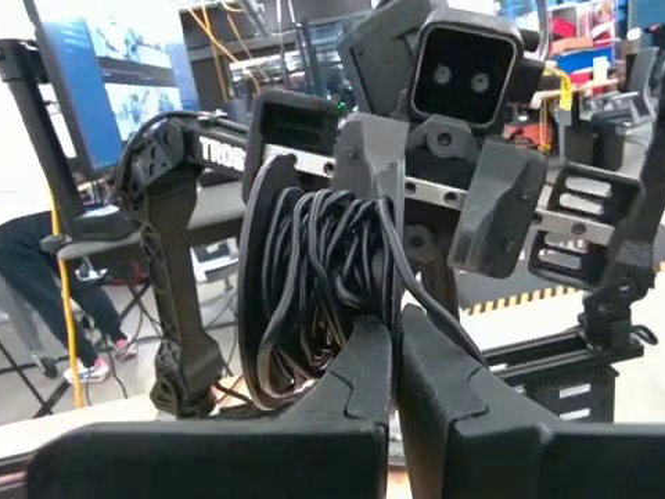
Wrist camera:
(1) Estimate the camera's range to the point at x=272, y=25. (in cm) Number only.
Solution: 464.9
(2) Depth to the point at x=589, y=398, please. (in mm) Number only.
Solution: 623
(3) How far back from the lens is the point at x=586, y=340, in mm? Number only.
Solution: 653
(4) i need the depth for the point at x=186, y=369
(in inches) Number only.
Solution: 22.7
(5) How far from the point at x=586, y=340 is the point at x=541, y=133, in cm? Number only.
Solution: 409.6
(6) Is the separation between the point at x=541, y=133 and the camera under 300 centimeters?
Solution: no
